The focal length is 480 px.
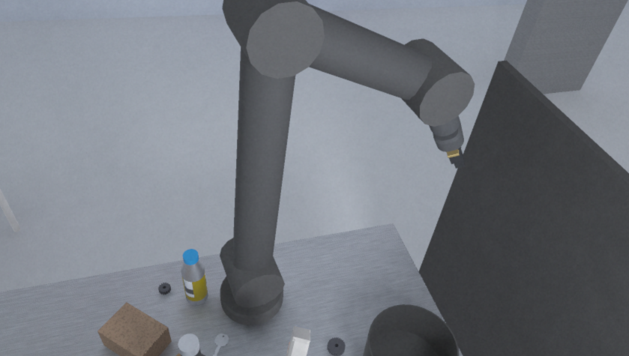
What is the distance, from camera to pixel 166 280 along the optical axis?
1.068 meters

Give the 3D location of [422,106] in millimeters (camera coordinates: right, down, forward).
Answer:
(170, -112, 762)

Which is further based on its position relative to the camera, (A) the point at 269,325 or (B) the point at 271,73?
(A) the point at 269,325

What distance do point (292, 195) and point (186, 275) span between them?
1485mm

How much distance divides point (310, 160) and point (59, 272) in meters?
1.309

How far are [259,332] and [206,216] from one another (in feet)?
4.479

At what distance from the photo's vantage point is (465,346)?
4.155ft

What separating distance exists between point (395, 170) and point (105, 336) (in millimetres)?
1953

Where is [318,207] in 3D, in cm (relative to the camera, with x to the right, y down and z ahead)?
(1.8, 14.5, 239.2)

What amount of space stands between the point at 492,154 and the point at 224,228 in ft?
4.850

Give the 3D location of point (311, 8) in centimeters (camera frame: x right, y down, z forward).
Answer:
(-0.4, -20.3, 57.9)

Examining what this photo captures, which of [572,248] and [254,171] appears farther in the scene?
[572,248]

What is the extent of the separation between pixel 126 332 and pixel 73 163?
1.837 m

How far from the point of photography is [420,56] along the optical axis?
751 millimetres

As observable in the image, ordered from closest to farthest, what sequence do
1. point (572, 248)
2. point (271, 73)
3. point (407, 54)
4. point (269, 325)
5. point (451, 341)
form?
point (271, 73) < point (407, 54) < point (572, 248) < point (451, 341) < point (269, 325)

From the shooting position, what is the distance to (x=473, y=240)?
1.160 metres

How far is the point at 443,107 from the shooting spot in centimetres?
78.3

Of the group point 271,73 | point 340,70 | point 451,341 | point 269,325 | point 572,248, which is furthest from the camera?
point 269,325

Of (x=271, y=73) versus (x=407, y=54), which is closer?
(x=271, y=73)

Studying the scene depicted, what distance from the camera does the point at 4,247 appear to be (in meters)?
2.075

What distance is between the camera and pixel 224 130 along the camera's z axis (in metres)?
2.775

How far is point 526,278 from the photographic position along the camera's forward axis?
0.989m

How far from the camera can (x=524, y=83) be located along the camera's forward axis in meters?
0.925
